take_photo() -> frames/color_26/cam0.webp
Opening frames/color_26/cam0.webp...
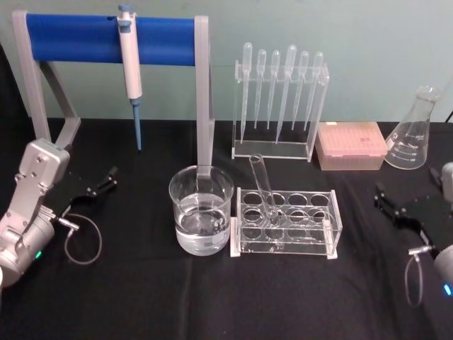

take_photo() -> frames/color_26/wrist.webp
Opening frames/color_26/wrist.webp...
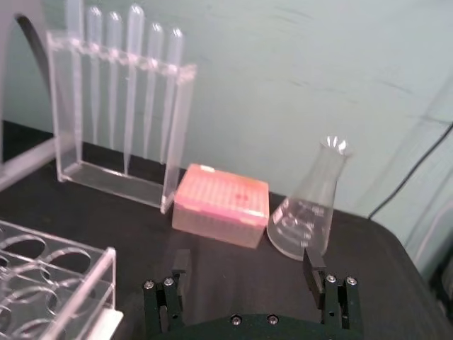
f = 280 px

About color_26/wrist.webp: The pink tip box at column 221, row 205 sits 331 millimetres from the camera.
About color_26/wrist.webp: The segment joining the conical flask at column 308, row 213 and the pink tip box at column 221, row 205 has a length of 104 millimetres.
